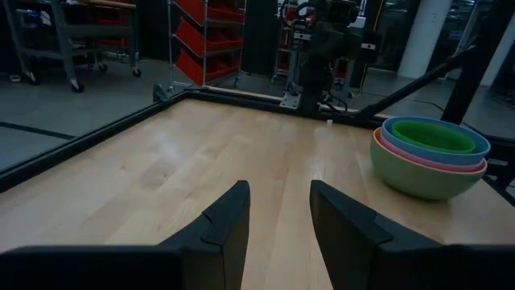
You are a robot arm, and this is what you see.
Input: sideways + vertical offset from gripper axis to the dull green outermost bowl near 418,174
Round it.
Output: 0.23 metres to the right, 0.12 metres down
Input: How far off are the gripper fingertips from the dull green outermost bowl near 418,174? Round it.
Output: 0.37 metres
